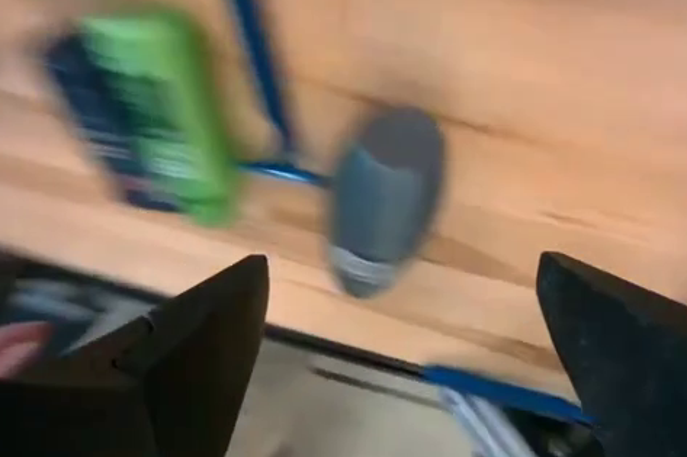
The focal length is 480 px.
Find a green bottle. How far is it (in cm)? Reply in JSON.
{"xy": [147, 44], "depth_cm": 16.2}
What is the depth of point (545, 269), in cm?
10.4
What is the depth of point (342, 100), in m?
0.189
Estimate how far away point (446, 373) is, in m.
0.298
